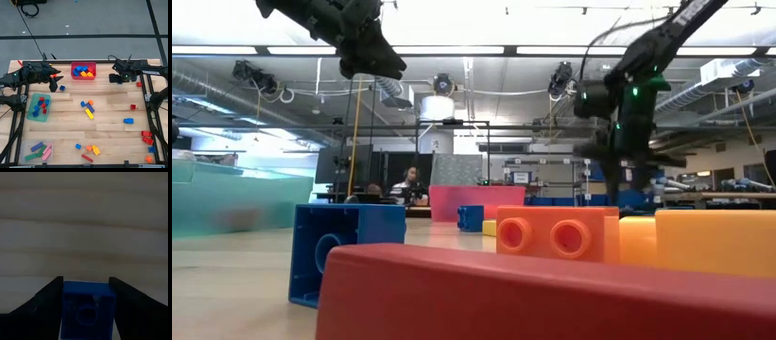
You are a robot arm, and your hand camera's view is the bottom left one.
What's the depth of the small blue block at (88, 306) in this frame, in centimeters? 8.0 cm.
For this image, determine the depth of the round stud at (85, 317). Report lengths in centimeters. 8.3 cm.
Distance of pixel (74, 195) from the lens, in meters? 0.131 m.
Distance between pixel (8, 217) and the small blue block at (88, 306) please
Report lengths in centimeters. 11.0 cm.
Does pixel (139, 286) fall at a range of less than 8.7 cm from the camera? No.
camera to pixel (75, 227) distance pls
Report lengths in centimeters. 13.4 cm.
